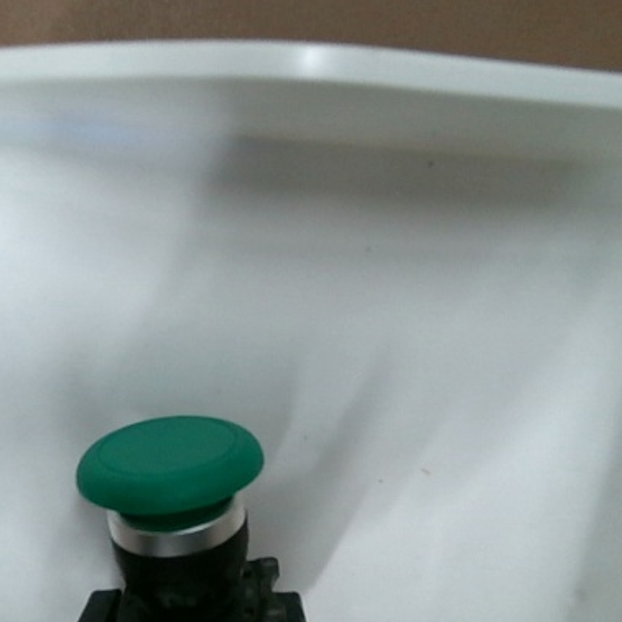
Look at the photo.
Could you tell me the width of the green cap?
Answer:
4 cm
